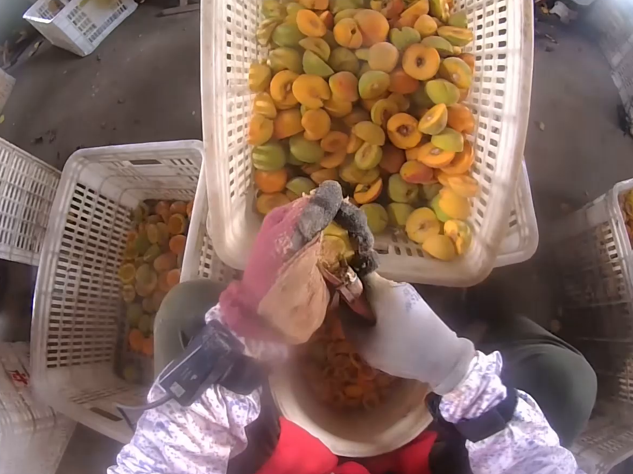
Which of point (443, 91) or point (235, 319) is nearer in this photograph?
point (235, 319)

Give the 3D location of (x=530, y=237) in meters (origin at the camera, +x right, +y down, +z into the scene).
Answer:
(0.327, -0.005, 0.430)

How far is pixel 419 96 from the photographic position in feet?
1.477

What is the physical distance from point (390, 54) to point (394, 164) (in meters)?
0.161

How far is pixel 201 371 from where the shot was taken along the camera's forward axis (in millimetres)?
212

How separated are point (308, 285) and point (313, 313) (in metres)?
0.025

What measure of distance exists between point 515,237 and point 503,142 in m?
0.202

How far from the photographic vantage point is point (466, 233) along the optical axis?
1.348 feet

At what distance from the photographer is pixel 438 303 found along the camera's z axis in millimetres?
673

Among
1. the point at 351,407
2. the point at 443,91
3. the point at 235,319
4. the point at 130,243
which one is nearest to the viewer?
the point at 235,319

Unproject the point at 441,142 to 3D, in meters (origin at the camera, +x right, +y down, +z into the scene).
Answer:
(0.168, -0.127, 0.408)

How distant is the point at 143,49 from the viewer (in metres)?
0.904

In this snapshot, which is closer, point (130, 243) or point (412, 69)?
point (412, 69)

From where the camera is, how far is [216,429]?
249 millimetres

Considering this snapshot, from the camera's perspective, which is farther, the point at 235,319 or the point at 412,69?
the point at 412,69

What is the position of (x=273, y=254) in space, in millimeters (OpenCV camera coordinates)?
(-32, 13, 246)

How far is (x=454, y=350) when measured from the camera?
0.749 ft

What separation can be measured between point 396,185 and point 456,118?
132 millimetres

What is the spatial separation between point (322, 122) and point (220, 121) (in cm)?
15.6

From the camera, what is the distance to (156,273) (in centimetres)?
67.1

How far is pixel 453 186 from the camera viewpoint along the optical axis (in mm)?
407

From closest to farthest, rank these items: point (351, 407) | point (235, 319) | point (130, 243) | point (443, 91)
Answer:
point (235, 319) → point (443, 91) → point (351, 407) → point (130, 243)

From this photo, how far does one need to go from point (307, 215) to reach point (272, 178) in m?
0.274
